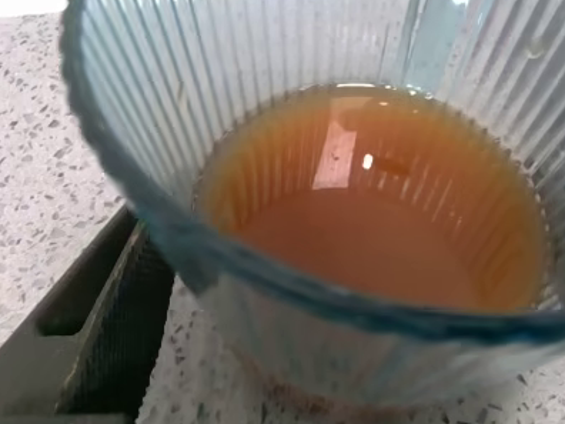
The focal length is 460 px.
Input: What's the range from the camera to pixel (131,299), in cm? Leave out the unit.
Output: 8.8
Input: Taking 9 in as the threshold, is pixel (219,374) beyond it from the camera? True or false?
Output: false
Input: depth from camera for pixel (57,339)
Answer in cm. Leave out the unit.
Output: 7.6
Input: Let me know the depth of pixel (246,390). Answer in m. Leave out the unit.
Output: 0.135
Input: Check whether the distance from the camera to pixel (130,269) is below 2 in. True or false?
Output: false
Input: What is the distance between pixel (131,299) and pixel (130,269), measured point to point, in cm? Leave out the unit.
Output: 0.6
